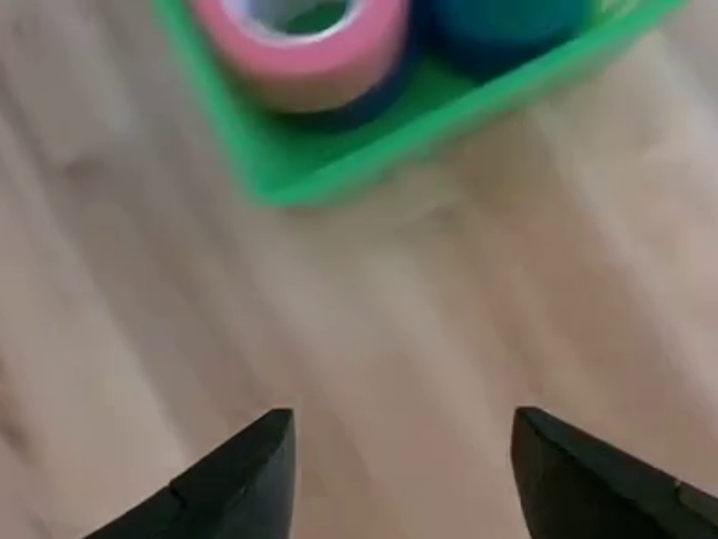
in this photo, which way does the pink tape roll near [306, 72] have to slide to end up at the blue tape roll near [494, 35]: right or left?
right

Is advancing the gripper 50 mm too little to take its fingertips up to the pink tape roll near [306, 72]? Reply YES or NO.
YES

